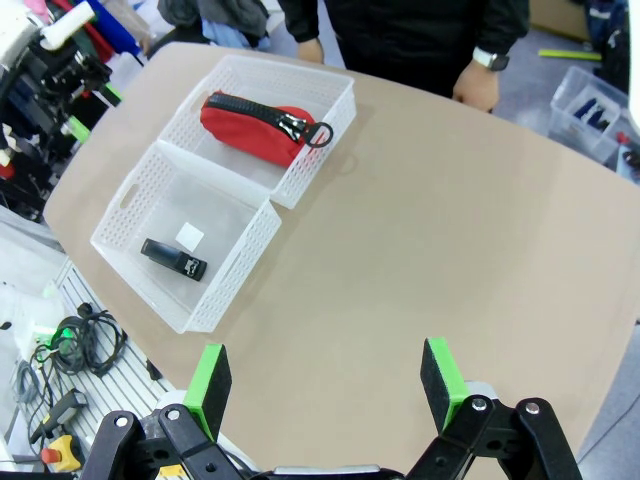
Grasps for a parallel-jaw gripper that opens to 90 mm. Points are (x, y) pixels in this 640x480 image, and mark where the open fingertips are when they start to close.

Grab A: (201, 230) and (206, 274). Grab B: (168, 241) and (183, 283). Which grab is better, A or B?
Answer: B

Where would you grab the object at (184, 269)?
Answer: [[168, 275], [181, 246]]

